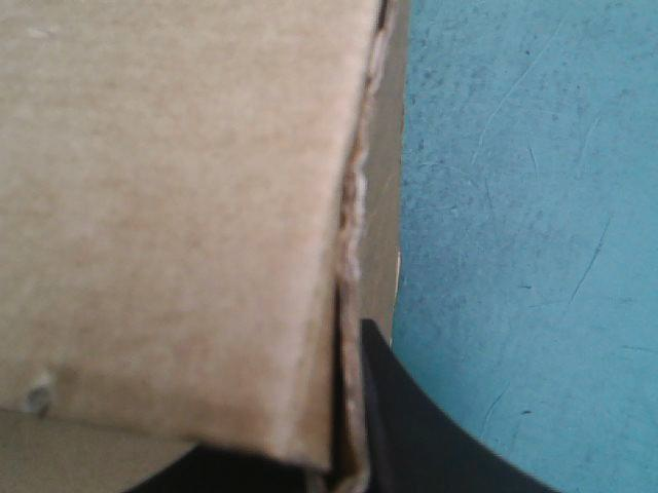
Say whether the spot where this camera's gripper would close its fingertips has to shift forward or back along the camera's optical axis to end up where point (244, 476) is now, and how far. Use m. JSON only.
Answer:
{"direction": "back", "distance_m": 0.060}

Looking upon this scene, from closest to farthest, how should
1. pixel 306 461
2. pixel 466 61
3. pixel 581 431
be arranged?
pixel 306 461
pixel 581 431
pixel 466 61

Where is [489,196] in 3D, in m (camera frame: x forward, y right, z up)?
(0.249, 0.079, 0.013)

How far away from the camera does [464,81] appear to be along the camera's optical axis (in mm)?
260

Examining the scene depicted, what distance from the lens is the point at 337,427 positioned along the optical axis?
85 mm

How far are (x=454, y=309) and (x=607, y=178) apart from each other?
9.5cm

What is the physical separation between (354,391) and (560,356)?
0.594 feet

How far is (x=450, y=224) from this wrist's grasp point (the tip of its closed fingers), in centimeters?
14.3

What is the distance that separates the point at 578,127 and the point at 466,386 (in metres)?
0.14

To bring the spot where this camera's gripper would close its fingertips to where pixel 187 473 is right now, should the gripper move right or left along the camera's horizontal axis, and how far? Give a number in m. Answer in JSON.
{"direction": "left", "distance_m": 0.018}

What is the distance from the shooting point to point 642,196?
0.24m

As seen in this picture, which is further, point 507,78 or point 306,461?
point 507,78

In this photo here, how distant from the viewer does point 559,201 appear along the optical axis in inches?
9.60

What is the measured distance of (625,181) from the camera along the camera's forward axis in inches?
9.50

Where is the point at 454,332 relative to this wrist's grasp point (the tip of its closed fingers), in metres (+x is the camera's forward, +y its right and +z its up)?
(0.117, 0.059, -0.020)

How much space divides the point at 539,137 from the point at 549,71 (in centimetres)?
3.4

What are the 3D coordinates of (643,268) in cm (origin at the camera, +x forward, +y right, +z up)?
(23.4, 14.4, -2.1)

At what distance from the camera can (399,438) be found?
0.07 meters

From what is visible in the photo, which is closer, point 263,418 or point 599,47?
point 263,418

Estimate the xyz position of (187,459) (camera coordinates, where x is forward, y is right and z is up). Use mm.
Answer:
(67, -18, -31)

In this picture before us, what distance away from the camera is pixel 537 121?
0.826 ft

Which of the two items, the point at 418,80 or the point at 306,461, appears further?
the point at 418,80

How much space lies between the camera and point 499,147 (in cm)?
25.2

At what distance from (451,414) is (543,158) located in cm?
12.9

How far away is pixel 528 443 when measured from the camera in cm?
22.7

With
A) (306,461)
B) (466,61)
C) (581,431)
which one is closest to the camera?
(306,461)

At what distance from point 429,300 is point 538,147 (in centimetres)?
9.2
